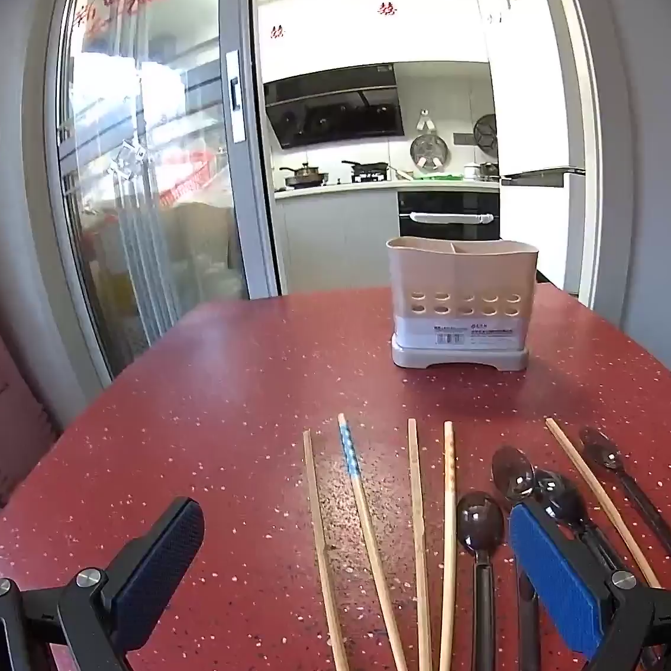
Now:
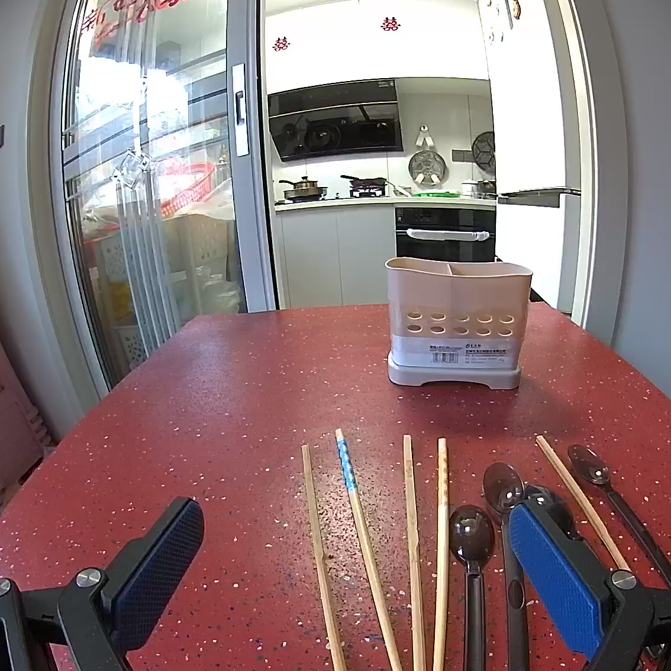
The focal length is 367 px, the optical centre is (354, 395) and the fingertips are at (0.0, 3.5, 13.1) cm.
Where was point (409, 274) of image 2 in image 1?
[411, 253]
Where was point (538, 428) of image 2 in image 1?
[548, 410]
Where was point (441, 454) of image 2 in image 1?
[448, 438]
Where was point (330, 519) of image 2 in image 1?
[332, 508]
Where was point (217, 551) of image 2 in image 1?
[216, 544]
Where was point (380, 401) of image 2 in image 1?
[384, 384]
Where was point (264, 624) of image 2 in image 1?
[263, 619]
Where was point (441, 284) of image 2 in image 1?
[444, 262]
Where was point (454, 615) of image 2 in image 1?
[461, 608]
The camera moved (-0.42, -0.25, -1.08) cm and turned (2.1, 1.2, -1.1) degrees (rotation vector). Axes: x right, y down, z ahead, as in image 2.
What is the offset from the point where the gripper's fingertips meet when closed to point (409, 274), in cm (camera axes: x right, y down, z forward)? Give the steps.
Same point in image 1: (411, 253)
Lens distortion: small
Corrected for the turn = (411, 253) rotated by (-2.1, -1.2, 1.1) degrees = (405, 270)
Shift in x = 405 - 409 = -4 px, too small to triangulate
Depth ≈ 34.0 cm
Right of the camera ≈ 5.3 cm
Down from the camera ≈ -11.8 cm
From the fingertips = (right, down, depth) - fingertips = (5.3, -11.8, 34.0) - (0.0, 3.5, 13.1) = (5.3, -15.3, 20.9) cm
If I closed now, would that point be between the fingertips? no
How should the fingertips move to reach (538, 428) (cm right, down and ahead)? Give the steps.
Same point in image 1: (548, 410)
Lens distortion: too large to triangulate
Depth ≈ 31.8 cm
Right of the camera ≈ 17.6 cm
Down from the camera ≈ 3.2 cm
From the fingertips = (right, down, depth) - fingertips = (17.6, 3.2, 31.8) - (0.0, 3.5, 13.1) = (17.6, -0.3, 18.7) cm
If I closed now, would that point be between the fingertips? no
